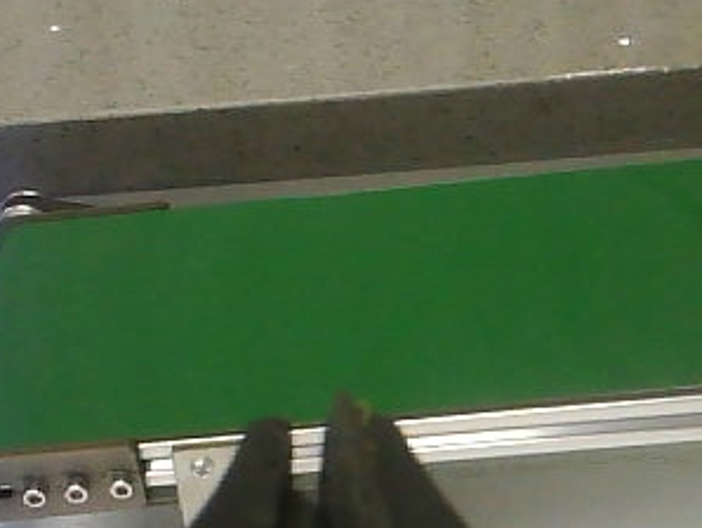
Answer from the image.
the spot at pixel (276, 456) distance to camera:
114 mm
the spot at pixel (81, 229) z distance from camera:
499 mm
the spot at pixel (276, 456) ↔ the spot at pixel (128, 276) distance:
365 mm
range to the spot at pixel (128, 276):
469 mm
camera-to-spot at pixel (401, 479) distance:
105 mm
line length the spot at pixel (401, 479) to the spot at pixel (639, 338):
324 mm
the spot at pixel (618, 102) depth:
548 mm
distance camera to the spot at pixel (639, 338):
414 mm
